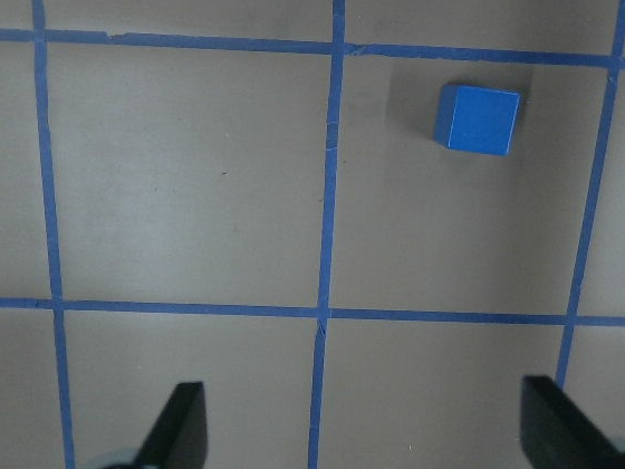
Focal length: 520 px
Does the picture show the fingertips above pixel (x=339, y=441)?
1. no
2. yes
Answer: 2
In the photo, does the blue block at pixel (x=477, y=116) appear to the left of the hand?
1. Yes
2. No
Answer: 2
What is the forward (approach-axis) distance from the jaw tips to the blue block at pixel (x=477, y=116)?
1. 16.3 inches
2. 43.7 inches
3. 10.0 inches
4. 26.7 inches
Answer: 3
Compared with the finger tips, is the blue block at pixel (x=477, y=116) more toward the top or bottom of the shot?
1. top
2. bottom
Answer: 1
